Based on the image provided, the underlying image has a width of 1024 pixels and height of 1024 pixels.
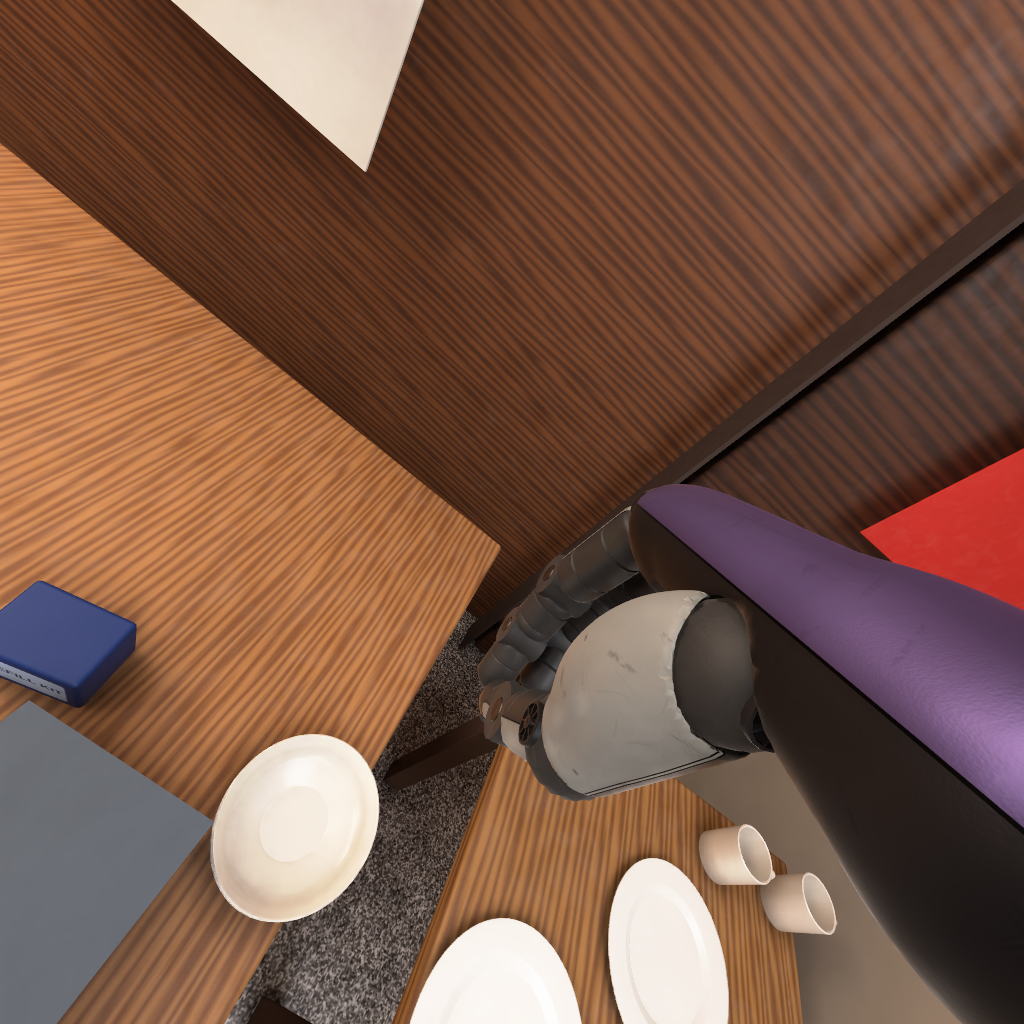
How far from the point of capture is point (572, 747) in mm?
151

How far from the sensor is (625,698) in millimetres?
128

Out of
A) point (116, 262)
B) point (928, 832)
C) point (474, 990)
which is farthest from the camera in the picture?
point (116, 262)

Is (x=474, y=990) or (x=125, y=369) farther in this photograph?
(x=125, y=369)

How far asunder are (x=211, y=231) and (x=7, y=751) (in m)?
1.406

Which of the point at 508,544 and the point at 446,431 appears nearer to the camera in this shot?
the point at 446,431

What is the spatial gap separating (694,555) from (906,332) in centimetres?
97.6

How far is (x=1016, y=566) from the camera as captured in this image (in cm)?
88.8

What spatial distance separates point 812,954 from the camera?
0.999 meters

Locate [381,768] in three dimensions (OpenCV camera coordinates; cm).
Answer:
(-39.3, 77.2, 138.6)

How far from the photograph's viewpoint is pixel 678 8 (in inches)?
30.58

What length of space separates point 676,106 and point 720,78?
0.248 feet

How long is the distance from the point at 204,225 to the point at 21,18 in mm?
582

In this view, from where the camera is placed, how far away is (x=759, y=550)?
0.124 m

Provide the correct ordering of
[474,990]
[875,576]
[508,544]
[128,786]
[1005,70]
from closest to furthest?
[875,576] → [128,786] → [474,990] → [1005,70] → [508,544]

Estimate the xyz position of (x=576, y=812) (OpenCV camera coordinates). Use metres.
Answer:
(0.113, 0.525, 0.804)

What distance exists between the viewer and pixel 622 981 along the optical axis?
0.681 m

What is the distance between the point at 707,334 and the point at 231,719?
115.2 cm

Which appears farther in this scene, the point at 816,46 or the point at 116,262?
the point at 116,262

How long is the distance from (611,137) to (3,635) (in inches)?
47.95

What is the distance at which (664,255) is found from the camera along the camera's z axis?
0.977 metres

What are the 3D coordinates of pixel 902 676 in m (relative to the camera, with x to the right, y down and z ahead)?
(0.066, 0.028, 0.078)

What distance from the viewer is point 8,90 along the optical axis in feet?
4.221
